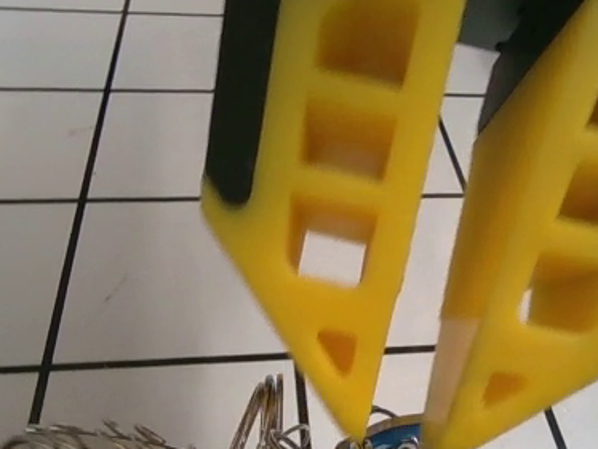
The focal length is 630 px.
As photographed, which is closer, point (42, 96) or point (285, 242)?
point (285, 242)

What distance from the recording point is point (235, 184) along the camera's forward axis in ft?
0.257

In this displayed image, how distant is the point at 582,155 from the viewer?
7.3 centimetres

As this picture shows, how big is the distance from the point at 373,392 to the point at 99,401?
0.190 m

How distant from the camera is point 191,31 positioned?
1.509ft

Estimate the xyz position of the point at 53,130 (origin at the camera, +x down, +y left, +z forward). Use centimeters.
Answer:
(-5.1, 13.5, 36.9)

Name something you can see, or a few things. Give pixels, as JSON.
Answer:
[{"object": "pale grey bumpy-rimmed keyring", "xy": [88, 443]}]

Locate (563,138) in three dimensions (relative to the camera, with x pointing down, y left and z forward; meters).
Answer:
(-0.010, -0.031, 0.073)

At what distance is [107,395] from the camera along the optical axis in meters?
0.246

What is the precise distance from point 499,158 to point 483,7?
34 millimetres

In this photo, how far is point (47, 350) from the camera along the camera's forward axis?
0.260 metres

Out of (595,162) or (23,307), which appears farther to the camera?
(23,307)

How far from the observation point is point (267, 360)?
26.1cm

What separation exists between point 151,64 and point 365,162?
1.203 ft

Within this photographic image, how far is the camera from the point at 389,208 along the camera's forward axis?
0.250 ft

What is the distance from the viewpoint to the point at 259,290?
8.1 cm

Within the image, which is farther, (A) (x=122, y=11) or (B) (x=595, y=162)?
(A) (x=122, y=11)

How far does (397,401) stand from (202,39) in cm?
30.2
